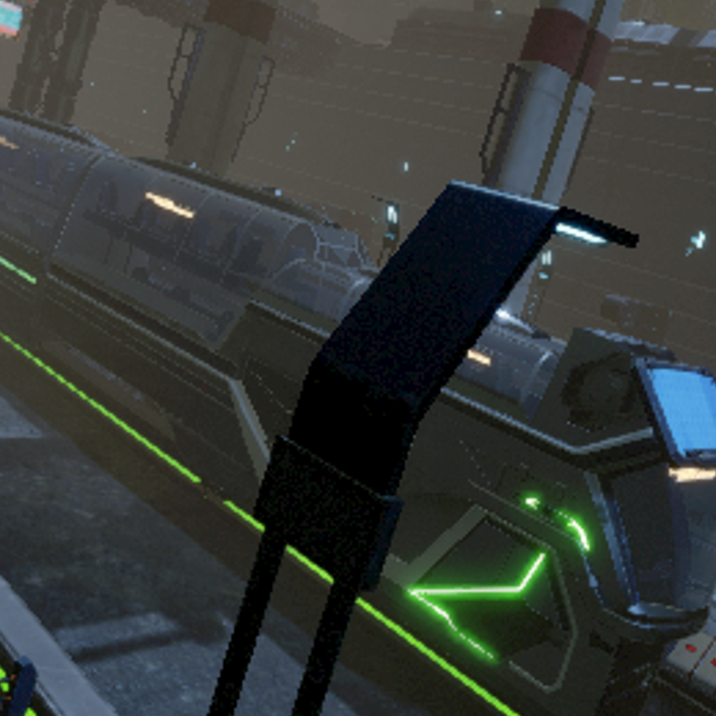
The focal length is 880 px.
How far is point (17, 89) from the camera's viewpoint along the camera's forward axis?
29982 millimetres

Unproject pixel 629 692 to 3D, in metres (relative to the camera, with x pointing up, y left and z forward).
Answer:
(-4.25, -3.42, 12.93)

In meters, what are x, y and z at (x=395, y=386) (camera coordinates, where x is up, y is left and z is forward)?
(-0.06, -0.08, 2.26)

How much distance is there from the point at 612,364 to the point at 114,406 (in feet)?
38.7

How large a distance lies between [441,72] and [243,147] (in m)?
11.4

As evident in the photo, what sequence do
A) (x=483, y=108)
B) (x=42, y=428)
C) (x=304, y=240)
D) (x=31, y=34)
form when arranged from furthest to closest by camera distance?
(x=304, y=240), (x=483, y=108), (x=31, y=34), (x=42, y=428)

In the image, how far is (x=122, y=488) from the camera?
1695 cm

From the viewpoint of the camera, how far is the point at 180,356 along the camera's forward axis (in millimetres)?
16575

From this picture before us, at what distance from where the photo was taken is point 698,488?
28.8 meters

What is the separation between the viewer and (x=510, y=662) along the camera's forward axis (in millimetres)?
12792

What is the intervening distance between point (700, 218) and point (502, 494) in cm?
1952

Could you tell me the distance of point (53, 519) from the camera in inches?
582

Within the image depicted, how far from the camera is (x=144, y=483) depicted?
17591mm

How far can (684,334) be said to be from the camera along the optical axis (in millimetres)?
28907

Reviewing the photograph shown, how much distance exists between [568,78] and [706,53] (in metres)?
13.8

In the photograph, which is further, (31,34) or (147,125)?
(147,125)

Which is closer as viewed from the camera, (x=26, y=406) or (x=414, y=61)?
(x=26, y=406)

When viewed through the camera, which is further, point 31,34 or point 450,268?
point 31,34

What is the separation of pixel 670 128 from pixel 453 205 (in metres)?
29.3

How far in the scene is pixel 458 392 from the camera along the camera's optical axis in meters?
13.0

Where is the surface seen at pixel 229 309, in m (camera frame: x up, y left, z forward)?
(1.13, 2.91, 19.39)

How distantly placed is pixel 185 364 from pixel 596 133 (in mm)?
19799

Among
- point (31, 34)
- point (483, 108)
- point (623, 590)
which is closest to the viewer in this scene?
point (623, 590)
